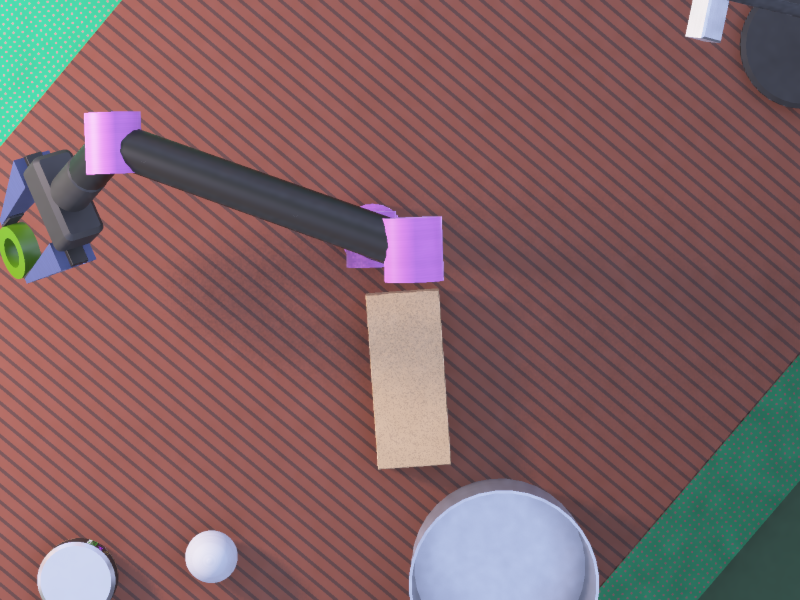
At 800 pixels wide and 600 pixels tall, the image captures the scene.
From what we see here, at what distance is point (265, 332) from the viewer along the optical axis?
254.4cm

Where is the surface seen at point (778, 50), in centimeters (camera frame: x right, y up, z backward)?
(40.7, 26.9, -250.7)

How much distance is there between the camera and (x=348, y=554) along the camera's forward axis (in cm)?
255.8

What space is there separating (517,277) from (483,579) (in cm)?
33.4

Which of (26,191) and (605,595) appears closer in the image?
(26,191)

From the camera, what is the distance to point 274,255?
253.9cm

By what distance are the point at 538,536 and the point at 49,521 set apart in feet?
1.761

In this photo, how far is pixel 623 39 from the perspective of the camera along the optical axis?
2.524 metres

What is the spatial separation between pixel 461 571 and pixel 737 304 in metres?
0.420

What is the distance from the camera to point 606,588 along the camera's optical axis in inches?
126.03

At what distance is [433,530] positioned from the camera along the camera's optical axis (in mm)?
2552

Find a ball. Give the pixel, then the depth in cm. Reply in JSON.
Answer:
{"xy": [211, 556], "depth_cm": 250.1}

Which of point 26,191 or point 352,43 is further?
point 352,43

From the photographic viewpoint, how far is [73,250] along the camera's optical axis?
2285mm

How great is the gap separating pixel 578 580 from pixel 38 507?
0.598 m

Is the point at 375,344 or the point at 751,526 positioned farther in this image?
the point at 751,526

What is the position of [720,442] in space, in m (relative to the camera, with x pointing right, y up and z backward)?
(0.351, -0.156, -2.549)

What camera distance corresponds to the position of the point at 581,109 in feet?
8.297
